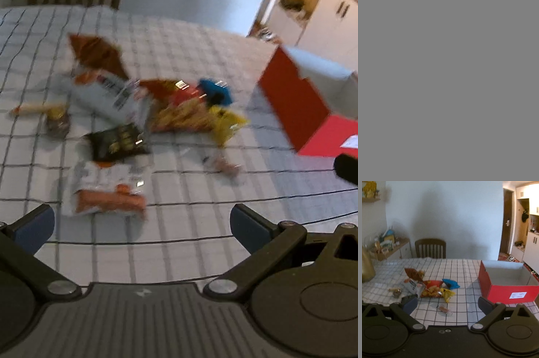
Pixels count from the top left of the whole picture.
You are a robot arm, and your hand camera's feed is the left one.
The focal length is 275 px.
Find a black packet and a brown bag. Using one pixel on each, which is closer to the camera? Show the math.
Black packet: at (118, 144), depth: about 33.8 cm
Brown bag: at (96, 51), depth: about 40.0 cm
Compare the depths: 33.8 < 40.0
Closer: black packet
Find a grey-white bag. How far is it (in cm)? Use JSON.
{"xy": [105, 91], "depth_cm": 38.5}
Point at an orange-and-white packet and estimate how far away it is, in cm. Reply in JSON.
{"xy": [109, 194], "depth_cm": 28.7}
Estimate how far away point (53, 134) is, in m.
0.35
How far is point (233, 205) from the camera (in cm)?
34.5
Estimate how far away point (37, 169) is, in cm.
31.8
